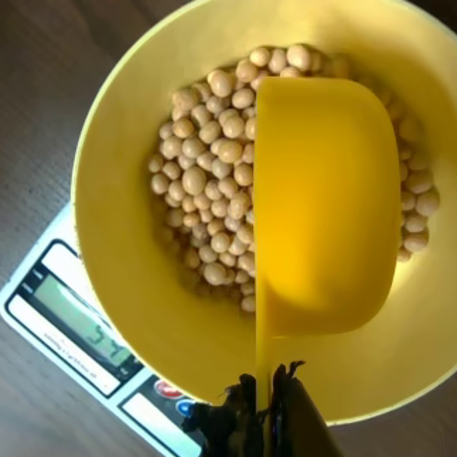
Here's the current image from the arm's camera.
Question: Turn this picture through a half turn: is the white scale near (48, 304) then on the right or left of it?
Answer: Right.

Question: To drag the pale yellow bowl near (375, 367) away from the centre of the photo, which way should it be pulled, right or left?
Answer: Right.

